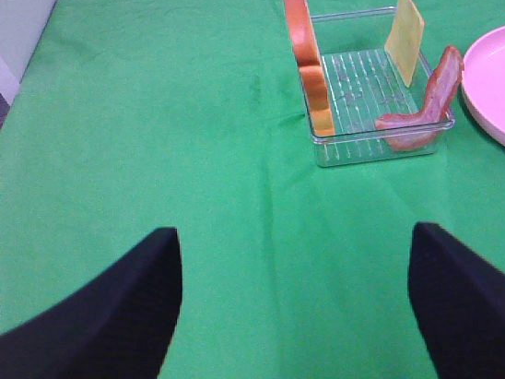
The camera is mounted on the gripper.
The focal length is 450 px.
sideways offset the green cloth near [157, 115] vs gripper For the green cloth near [157, 115]: 14.5 centimeters left.
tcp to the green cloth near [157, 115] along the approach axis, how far I'd say 37.9 centimeters.
